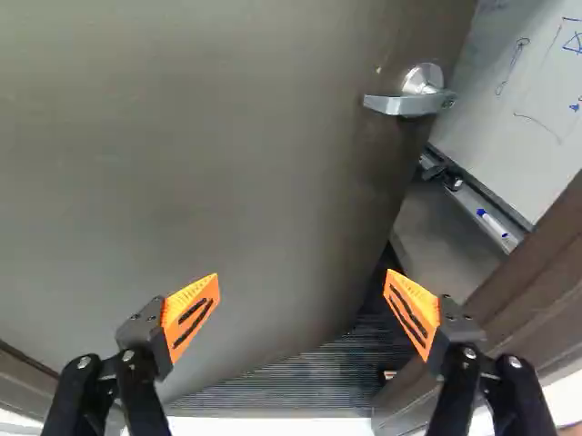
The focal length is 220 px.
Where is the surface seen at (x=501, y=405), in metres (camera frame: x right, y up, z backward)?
(0.093, -0.081, -0.096)

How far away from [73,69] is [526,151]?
0.924 m

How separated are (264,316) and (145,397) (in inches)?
24.03

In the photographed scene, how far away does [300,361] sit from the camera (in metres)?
0.946

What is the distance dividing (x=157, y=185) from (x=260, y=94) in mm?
196

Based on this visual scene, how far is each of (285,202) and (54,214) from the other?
0.337m

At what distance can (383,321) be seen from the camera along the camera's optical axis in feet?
3.619

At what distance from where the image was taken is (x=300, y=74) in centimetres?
29.1

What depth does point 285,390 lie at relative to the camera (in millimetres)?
877

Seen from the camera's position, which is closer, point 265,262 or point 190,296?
point 190,296

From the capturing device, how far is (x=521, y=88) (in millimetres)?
582

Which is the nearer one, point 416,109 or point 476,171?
point 416,109

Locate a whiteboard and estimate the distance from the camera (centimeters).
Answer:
[522, 83], 57.7 centimeters

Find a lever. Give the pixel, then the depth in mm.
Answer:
[406,103], 301 mm

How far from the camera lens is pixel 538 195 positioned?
54.7 cm

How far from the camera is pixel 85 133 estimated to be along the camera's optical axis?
0.817 feet

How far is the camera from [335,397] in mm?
865

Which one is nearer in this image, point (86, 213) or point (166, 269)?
point (86, 213)

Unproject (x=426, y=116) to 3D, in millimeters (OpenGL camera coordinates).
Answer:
(238, 209, -404)
